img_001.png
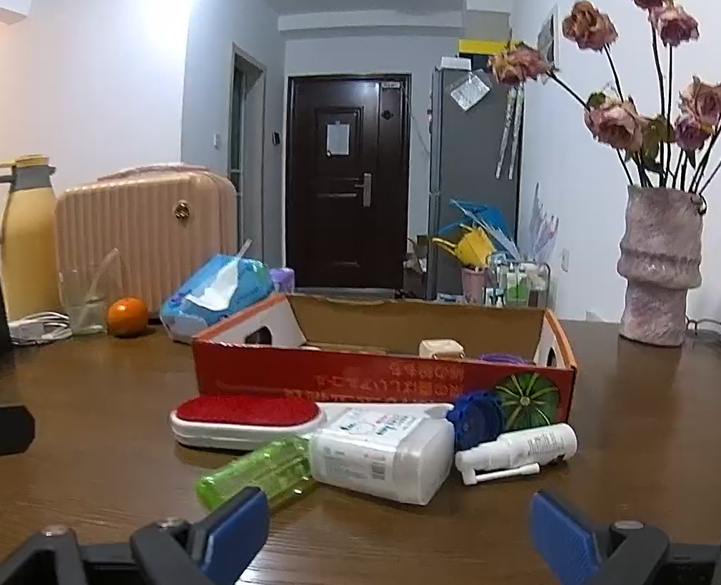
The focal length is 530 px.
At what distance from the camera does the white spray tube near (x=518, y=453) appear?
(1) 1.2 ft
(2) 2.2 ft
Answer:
1
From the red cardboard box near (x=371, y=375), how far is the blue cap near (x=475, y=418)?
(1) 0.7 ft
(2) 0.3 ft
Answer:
2
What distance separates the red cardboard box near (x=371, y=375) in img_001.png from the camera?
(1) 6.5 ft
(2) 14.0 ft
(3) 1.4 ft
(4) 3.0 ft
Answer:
3
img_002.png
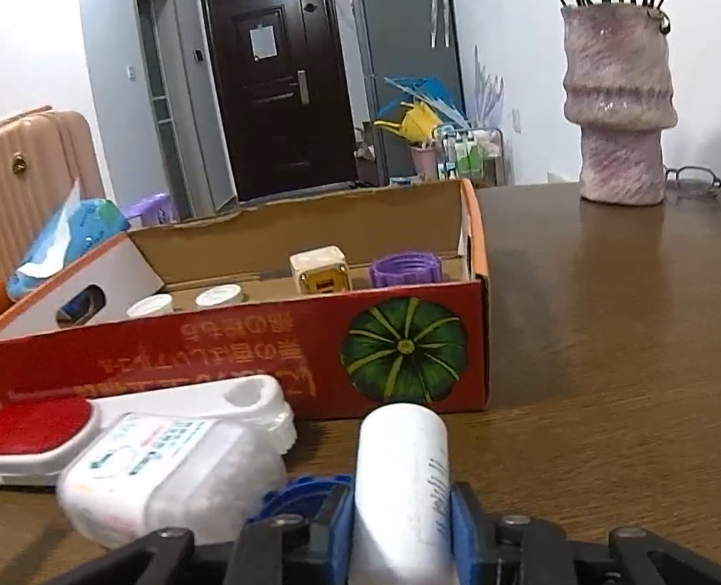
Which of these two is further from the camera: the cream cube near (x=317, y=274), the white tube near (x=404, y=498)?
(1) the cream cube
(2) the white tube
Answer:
1
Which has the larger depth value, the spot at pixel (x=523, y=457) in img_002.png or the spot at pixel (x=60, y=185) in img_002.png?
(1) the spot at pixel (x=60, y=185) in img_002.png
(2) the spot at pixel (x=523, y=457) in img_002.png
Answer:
1
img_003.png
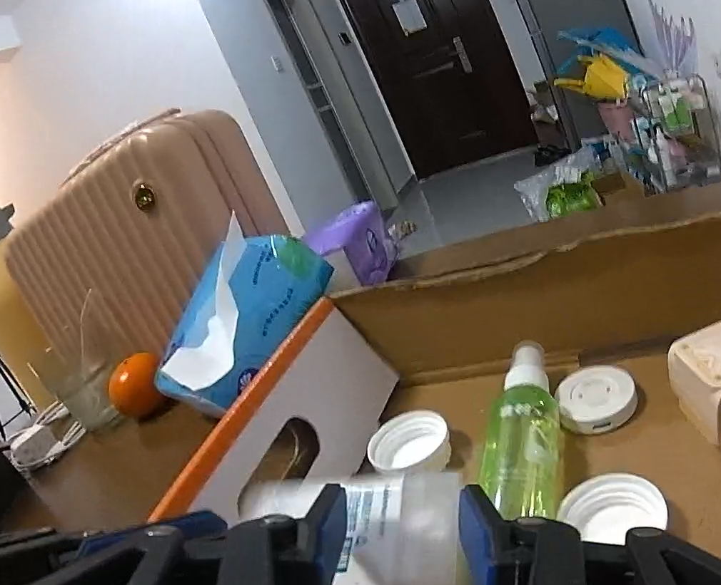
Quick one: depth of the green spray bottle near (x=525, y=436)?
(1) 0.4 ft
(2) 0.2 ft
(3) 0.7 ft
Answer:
3
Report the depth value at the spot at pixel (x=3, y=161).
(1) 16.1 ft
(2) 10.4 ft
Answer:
2
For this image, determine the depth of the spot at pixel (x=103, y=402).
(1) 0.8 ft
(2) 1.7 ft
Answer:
2
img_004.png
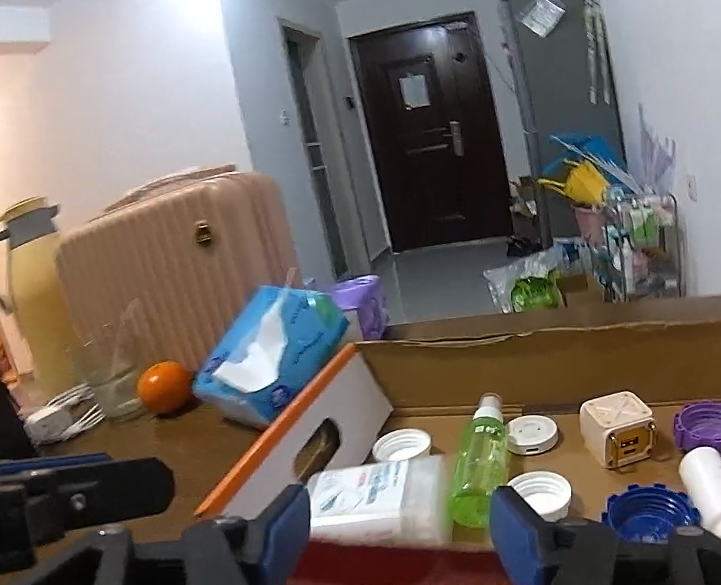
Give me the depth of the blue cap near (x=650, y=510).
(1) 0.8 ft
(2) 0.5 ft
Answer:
1
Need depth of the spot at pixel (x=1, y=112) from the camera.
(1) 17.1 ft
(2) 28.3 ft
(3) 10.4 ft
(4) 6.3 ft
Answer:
3
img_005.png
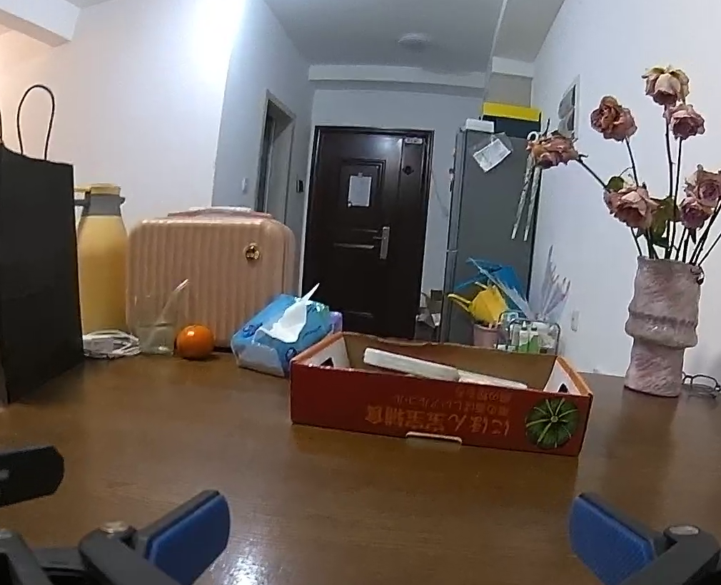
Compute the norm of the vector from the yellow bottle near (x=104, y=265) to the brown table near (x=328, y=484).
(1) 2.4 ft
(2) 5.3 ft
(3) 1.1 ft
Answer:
1
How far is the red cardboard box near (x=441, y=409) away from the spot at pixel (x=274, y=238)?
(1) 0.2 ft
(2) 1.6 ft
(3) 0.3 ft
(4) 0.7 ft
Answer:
2
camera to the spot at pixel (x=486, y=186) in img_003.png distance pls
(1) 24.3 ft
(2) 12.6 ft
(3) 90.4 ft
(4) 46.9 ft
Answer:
2
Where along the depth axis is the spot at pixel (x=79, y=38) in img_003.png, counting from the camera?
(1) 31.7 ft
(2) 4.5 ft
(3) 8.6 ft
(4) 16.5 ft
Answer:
3
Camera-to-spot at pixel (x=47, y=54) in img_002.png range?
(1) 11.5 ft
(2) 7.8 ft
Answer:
2
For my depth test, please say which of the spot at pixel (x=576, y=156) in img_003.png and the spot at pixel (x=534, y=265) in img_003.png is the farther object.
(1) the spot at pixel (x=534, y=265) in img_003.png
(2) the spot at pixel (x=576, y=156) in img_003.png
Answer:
2
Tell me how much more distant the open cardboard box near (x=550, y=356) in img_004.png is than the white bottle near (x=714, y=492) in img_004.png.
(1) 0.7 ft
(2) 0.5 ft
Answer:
2
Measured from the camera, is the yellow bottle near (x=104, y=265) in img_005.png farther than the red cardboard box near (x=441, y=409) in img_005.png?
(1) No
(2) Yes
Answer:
2
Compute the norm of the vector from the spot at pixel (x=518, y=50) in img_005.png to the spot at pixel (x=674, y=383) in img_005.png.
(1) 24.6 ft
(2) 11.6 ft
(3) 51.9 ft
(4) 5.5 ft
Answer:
2
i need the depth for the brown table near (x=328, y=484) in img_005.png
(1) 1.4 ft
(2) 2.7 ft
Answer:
1
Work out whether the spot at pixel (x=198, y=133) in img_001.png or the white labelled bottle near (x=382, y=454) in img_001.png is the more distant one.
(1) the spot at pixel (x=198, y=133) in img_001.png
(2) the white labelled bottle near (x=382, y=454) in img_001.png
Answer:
1
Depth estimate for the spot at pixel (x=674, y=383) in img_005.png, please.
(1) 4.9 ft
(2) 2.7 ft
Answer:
2
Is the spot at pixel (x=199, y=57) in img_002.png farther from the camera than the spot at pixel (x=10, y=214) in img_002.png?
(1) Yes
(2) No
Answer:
1
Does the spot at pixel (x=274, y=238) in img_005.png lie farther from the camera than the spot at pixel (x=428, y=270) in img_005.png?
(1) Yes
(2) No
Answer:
2
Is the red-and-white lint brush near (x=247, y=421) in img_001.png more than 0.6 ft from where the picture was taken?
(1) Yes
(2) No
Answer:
1
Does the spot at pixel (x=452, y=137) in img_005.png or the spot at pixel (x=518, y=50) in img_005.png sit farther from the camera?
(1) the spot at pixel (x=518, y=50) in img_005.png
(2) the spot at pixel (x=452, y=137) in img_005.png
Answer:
2
